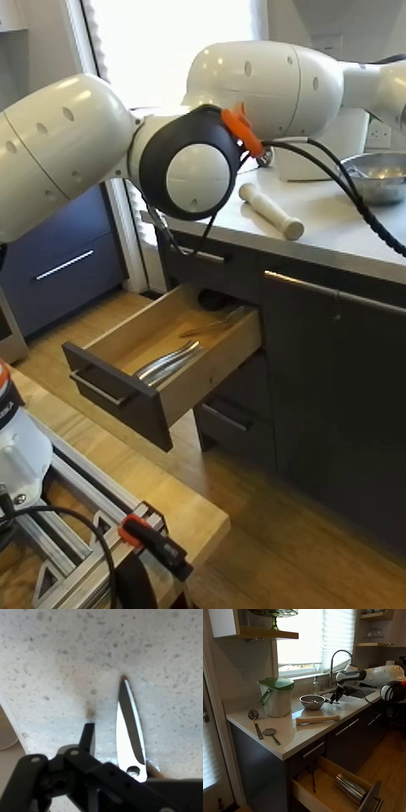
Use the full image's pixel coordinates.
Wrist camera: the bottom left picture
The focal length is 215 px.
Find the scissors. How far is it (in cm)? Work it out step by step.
Position in the image: (129, 730)
Opposite edges: (116, 732), (141, 729)
Apparent size = √((141 − 116)² + (732 − 729)²) = 25 px
True size ≈ 2.0 cm
Depth = focal length × true size / apparent size = 215 × 2.0 / 25 = 17.2 cm
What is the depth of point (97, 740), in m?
0.173
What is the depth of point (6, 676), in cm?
13.0
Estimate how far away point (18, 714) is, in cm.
15.1
